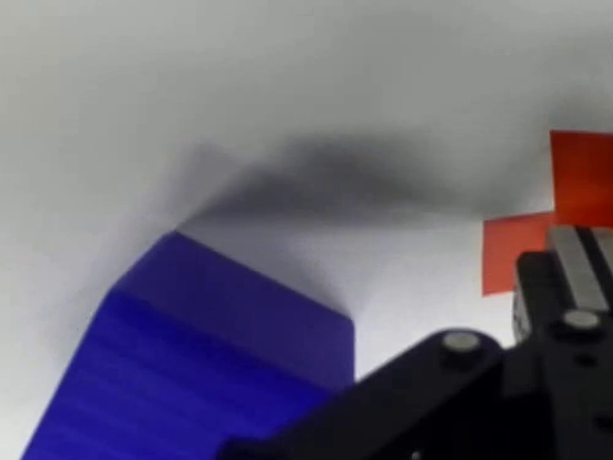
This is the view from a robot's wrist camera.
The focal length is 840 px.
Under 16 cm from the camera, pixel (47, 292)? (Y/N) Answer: N.
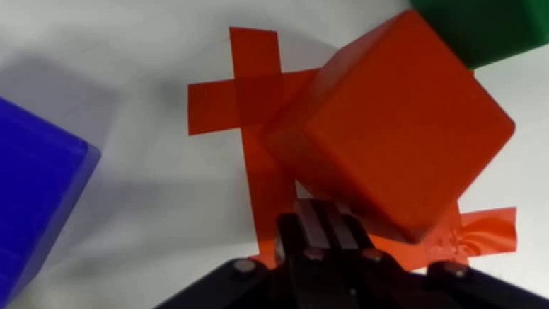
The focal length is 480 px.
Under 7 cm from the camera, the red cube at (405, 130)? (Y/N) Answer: N.
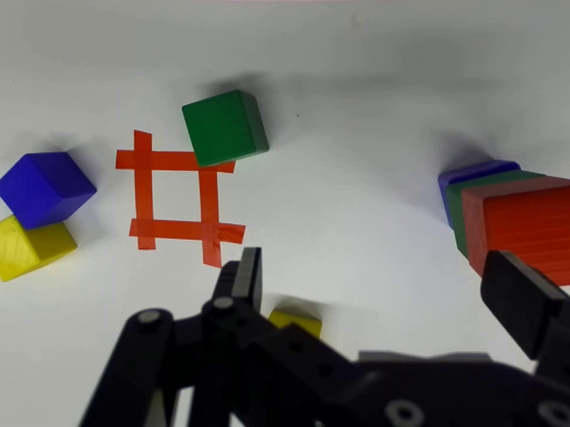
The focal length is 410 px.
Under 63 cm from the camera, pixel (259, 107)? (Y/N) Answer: Y.
